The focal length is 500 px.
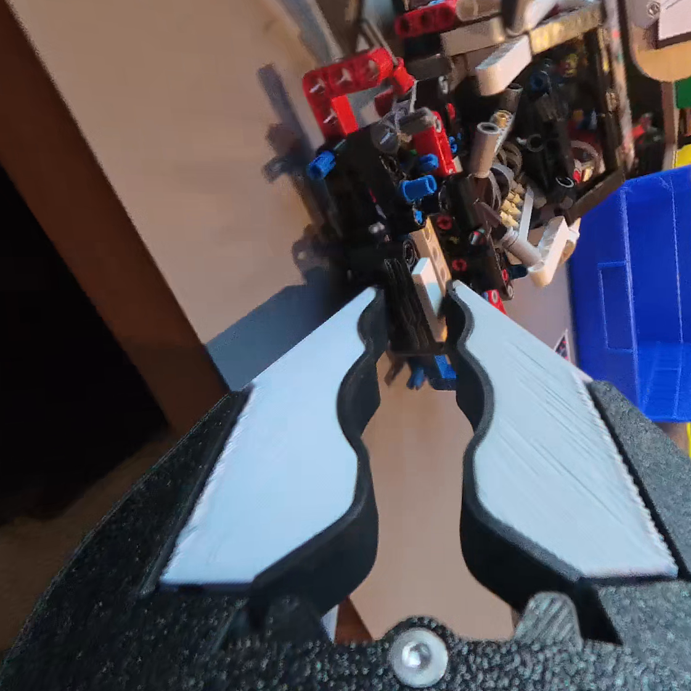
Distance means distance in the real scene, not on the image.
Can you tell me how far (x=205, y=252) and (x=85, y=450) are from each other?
132mm

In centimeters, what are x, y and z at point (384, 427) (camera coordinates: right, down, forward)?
(1.6, 2.9, 17.8)

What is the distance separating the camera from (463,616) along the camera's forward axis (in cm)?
22.1

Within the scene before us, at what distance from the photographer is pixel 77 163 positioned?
10.7 centimetres

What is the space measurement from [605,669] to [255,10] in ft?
0.525

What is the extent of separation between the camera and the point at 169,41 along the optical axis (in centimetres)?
11.7

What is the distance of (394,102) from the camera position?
15.3 cm

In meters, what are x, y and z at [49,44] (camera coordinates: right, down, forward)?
(-0.051, -0.055, 0.099)

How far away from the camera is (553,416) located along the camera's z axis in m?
0.084

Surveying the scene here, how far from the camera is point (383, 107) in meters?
0.155

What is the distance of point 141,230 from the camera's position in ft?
0.364

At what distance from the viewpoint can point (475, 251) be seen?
0.504 feet

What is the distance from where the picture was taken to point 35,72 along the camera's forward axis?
9.9cm

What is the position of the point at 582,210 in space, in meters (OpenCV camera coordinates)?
(0.103, -0.058, 0.198)

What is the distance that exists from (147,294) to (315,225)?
5.5cm
